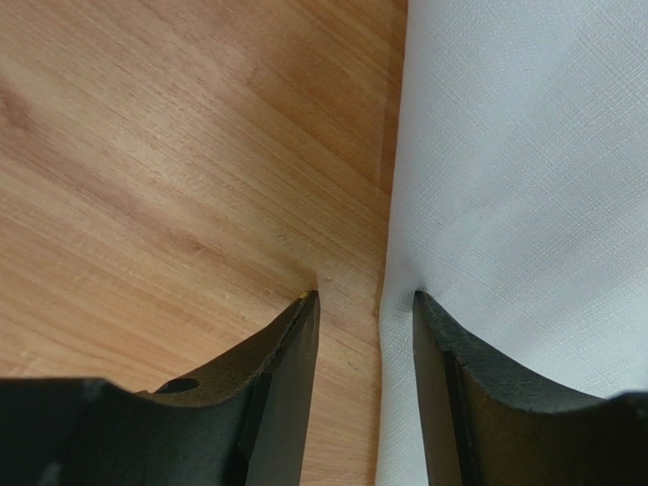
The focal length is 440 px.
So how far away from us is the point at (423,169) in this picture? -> Relative to the camera, the point at (423,169) sits at a depth of 13.4 cm.
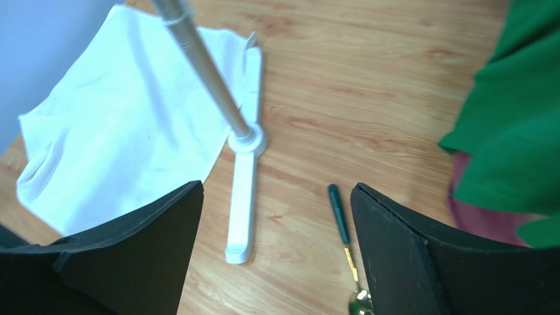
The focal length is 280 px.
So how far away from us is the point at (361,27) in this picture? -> Relative to the camera, the point at (361,27) sits at a depth of 51.9 cm.
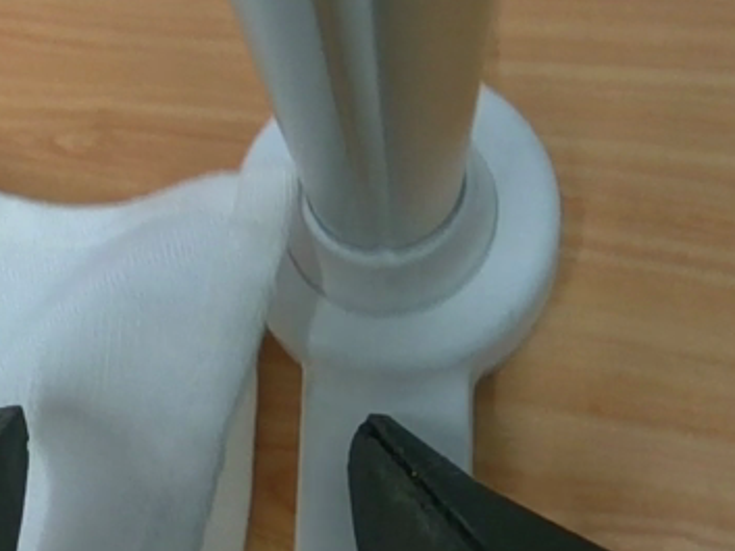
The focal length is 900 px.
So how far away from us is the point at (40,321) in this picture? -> Relative to the camera, the point at (40,321) sits at a depth of 15.7 cm.
